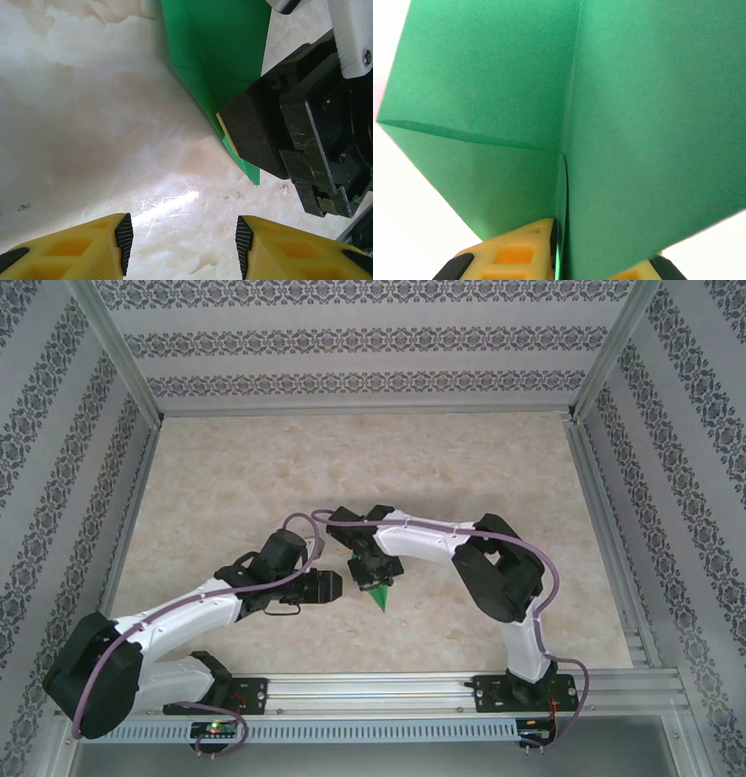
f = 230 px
Prompt: Horizontal alignment with the paper seen at (x=221, y=52) requires moving which way, left or right? Tell me briefly.
Response: For the paper seen at (x=221, y=52), it's right.

Prompt: By how much should the gripper move forward to bring its tips level with the paper seen at (x=221, y=52) (inches)? Tell me briefly.
Response: I'd say 4.0 inches.

